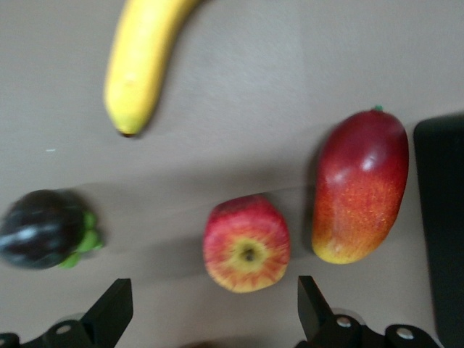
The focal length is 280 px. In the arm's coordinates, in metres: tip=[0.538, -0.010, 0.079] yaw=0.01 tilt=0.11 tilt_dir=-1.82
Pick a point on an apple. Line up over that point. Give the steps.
Apple: at (246, 243)
Spot straight below the gripper: (220, 259)
Offset right in the image ~ 0.018 m
Offset up in the image ~ 0.011 m
Image right, in the arm's axes = (cos(yaw), sin(yaw)) = (cos(0.01), sin(0.01)) = (1.000, 0.010)
Image up, in the arm's axes = (-sin(yaw), cos(yaw)) = (-0.010, 1.000)
Move = offset right * image right + offset up * image up = 0.018 * (1.000, 0.010) + 0.011 * (-0.010, 1.000) = (0.018, 0.011) m
Target = tip + move = (0.538, -0.010) + (0.018, 0.011) = (0.556, 0.001) m
Distance to move = sqrt(0.018**2 + 0.011**2) = 0.021 m
Lined up before moving (within 0.02 m)? 0.021 >= 0.02, so no
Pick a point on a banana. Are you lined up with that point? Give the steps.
Banana: at (141, 61)
Spot straight below the gripper: (220, 259)
Offset right in the image ~ -0.054 m
Offset up in the image ~ 0.135 m
Image right, in the arm's axes = (cos(yaw), sin(yaw)) = (cos(0.01), sin(0.01)) = (1.000, 0.010)
Image up, in the arm's axes = (-sin(yaw), cos(yaw)) = (-0.010, 1.000)
Move = offset right * image right + offset up * image up = -0.054 * (1.000, 0.010) + 0.135 * (-0.010, 1.000) = (-0.055, 0.134) m
Target = tip + move = (0.538, -0.010) + (-0.055, 0.134) = (0.483, 0.124) m
Distance to move = sqrt((-0.055)**2 + 0.134**2) = 0.145 m
Lined up (within 0.02 m)? 0.145 >= 0.02, so no
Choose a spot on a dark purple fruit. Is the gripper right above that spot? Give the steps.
Dark purple fruit: at (43, 228)
Spot straight below the gripper: (220, 259)
Offset right in the image ~ -0.130 m
Offset up in the image ~ 0.018 m
Image right, in the arm's axes = (cos(yaw), sin(yaw)) = (cos(0.01), sin(0.01)) = (1.000, 0.010)
Image up, in the arm's axes = (-sin(yaw), cos(yaw)) = (-0.010, 1.000)
Move = offset right * image right + offset up * image up = -0.130 * (1.000, 0.010) + 0.018 * (-0.010, 1.000) = (-0.130, 0.017) m
Target = tip + move = (0.538, -0.010) + (-0.130, 0.017) = (0.408, 0.007) m
Distance to move = sqrt((-0.130)**2 + 0.017**2) = 0.131 m
Lined up (within 0.02 m)? 0.131 >= 0.02, so no
